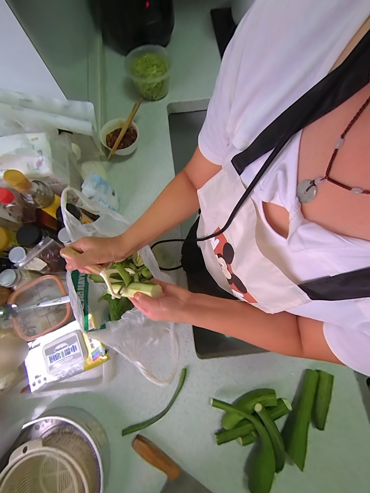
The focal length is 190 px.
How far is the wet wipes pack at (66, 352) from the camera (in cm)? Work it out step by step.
Edges: (27, 378), (104, 346)
Real size ≈ 19.7 cm
Apparent size = √((104 - 27)² + (378 - 346)²) = 83 px
Depth = focal length × real size / apparent size = 190 × 19.7 / 83 = 45.1 cm
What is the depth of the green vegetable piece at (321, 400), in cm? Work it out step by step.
Edges: (325, 371), (318, 430)
Real size ≈ 14.7 cm
Apparent size = √((325 - 318)² + (430 - 371)²) = 59 px
Depth = focal length × real size / apparent size = 190 × 14.7 / 59 = 47.3 cm
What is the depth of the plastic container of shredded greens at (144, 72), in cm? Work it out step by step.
Edges: (147, 44), (147, 101)
Real size ≈ 21.6 cm
Apparent size = 101 - 44 = 57 px
Depth = focal length × real size / apparent size = 190 × 21.6 / 57 = 72.0 cm
